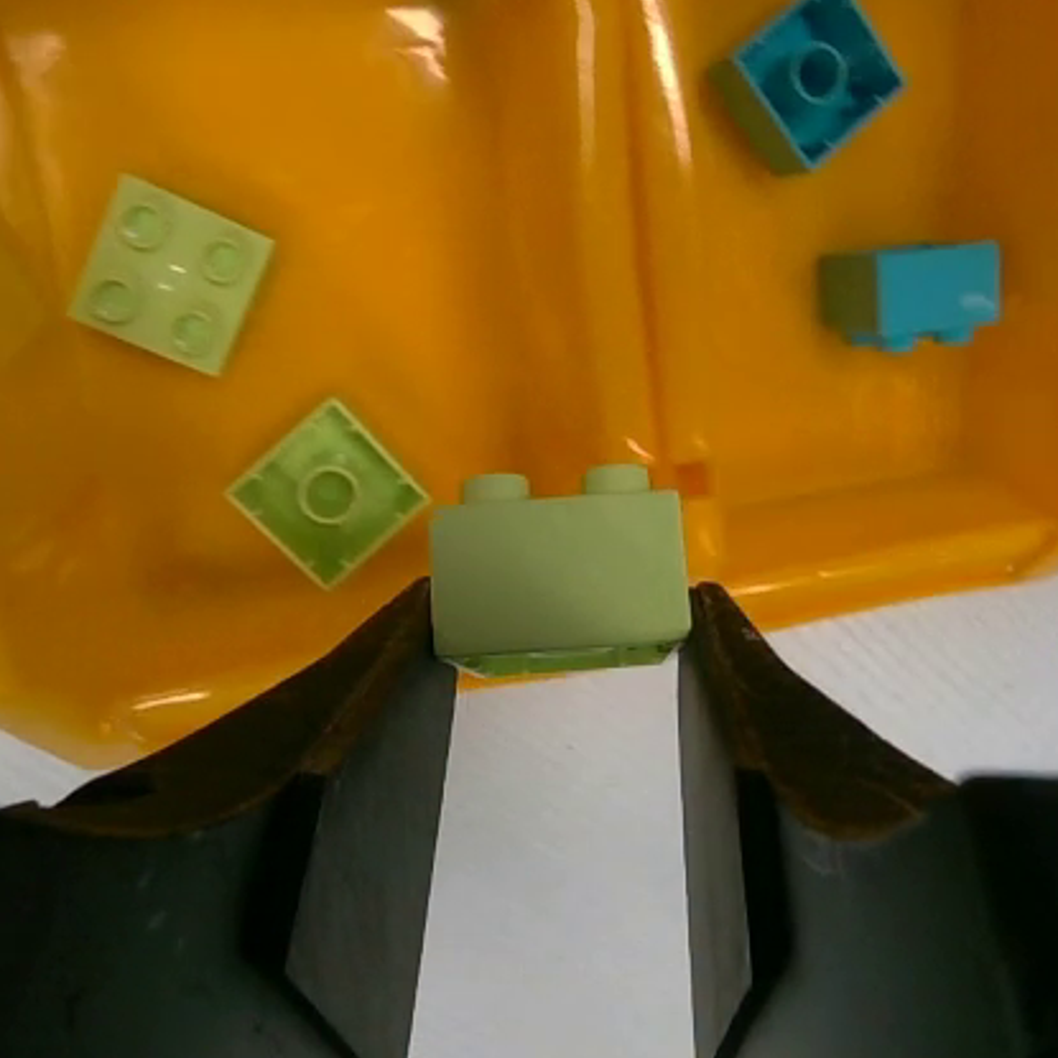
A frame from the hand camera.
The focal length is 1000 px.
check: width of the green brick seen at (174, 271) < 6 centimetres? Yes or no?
Yes.
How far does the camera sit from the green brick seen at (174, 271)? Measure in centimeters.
It's roughly 20.1 centimetres from the lens.
